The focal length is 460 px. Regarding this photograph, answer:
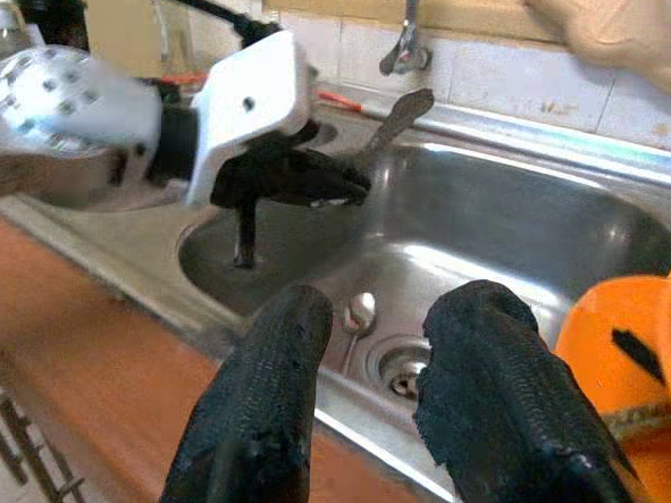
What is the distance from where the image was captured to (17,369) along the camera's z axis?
9.38 inches

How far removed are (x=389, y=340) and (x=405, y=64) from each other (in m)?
0.35

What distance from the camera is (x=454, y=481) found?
0.08 m

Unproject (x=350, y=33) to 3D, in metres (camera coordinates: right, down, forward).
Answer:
(0.022, -0.326, 0.680)

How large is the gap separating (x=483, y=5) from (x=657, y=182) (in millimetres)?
294

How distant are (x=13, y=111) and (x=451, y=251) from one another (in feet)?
1.60

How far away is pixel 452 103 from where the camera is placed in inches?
24.54

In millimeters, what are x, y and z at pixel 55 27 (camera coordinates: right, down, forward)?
(-381, -304, 625)

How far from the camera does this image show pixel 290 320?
8.5cm

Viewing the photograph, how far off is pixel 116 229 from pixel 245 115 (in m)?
0.19

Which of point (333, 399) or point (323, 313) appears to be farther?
point (333, 399)

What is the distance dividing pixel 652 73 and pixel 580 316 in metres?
0.36

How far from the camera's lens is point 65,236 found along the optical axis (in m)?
0.33

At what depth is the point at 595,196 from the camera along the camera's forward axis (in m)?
0.47

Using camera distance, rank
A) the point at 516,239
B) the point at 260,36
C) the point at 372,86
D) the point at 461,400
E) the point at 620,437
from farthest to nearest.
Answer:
the point at 372,86 > the point at 516,239 > the point at 260,36 > the point at 620,437 > the point at 461,400

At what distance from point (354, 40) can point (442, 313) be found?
67.1cm

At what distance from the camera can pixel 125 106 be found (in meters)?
0.21

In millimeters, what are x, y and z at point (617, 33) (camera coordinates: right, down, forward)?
(293, -227, 467)

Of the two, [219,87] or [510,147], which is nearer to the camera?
[219,87]

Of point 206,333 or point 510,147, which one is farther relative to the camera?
point 510,147

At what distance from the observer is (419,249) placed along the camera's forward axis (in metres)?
0.60

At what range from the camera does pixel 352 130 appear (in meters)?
0.60

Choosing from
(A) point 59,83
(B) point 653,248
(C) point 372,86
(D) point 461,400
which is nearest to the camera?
(D) point 461,400
